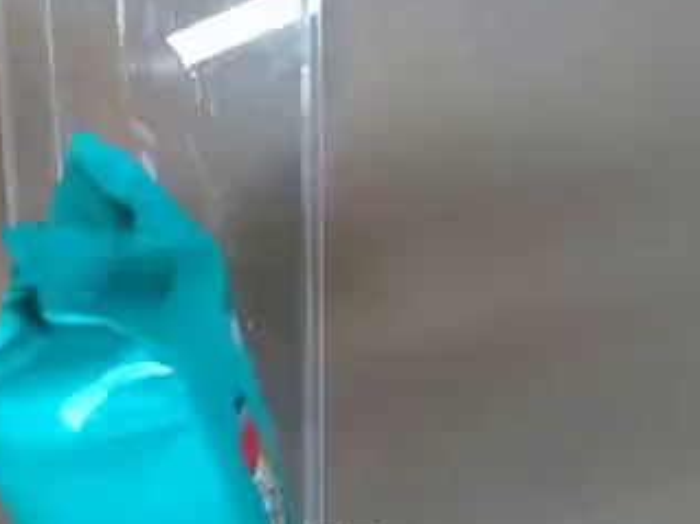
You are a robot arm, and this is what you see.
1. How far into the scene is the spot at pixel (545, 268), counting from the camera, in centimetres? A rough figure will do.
around 23 centimetres
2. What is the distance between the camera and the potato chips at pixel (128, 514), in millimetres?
around 98 millimetres
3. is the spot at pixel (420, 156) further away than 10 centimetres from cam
yes
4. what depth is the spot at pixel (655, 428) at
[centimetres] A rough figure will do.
around 24 centimetres
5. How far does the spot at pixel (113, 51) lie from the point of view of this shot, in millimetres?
around 224 millimetres
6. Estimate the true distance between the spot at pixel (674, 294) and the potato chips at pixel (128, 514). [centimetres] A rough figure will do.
around 17 centimetres
